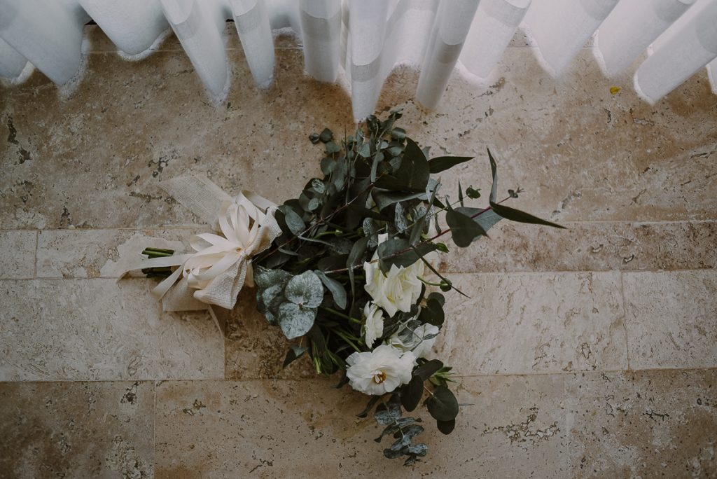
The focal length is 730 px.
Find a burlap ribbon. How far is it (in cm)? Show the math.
Position in the image: (211, 248)
Edge pixels: (181, 310), (243, 191)
Span in the image = sqrt((243 - 181)^2 + (310 - 191)^2) = 134 px
Actual span: about 17.4 cm
Depth = focal length * actual span / span in the image = 730 * 17.4 / 134 = 94.8 cm
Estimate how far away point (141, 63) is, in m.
1.078
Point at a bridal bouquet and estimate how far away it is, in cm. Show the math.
Position in the image: (348, 269)
Edge pixels: (170, 188), (445, 318)
Span in the image = sqrt((445 - 170)^2 + (318 - 188)^2) = 304 px
Actual span: about 37.7 cm
Depth = focal length * actual span / span in the image = 730 * 37.7 / 304 = 90.5 cm
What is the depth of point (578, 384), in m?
1.050
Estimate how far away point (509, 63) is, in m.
1.093
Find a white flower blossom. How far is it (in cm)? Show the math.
Position in the image: (393, 285)
Edge pixels: (363, 264), (416, 300)
Span in the image = sqrt((416 - 363)^2 + (300 - 264)^2) = 64 px
Actual span: about 7.3 cm
Depth = focal length * actual span / span in the image = 730 * 7.3 / 64 = 83.3 cm
